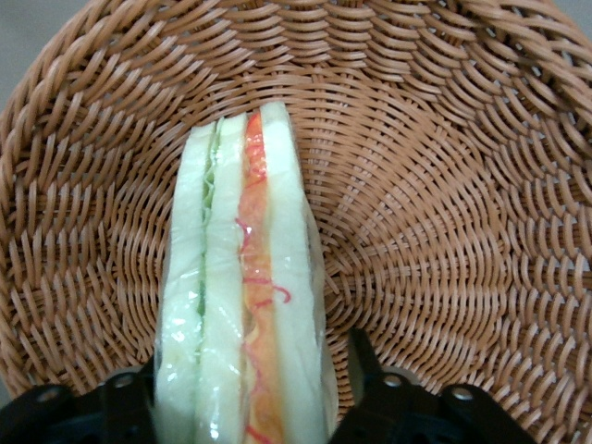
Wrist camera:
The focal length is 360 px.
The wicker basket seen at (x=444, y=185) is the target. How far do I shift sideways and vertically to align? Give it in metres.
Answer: right: 0.084 meters / up: 0.070 meters
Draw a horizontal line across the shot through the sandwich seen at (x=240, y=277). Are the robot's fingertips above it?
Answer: no
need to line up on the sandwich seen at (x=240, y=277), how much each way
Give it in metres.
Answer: left: 0.006 meters / up: 0.044 meters
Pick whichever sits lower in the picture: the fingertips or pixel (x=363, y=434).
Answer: pixel (x=363, y=434)
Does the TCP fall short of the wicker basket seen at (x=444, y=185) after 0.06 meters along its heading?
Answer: no
